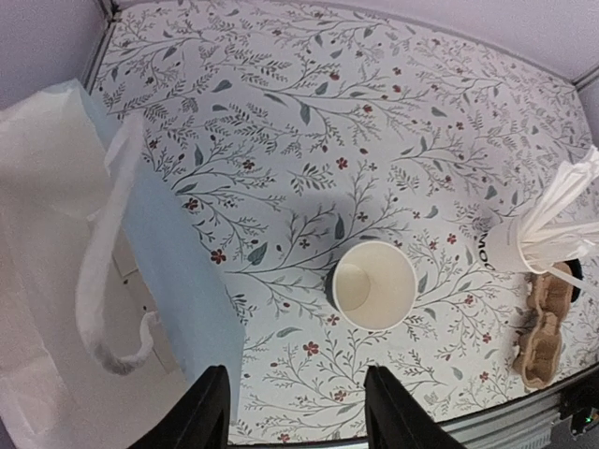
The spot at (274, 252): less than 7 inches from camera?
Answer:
No
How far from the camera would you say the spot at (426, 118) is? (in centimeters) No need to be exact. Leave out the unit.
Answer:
47
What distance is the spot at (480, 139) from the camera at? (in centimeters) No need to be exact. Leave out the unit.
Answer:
48
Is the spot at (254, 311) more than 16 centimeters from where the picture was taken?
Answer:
Yes
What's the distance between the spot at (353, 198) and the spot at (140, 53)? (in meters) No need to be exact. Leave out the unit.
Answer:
0.41
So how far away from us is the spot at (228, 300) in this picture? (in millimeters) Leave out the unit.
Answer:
374
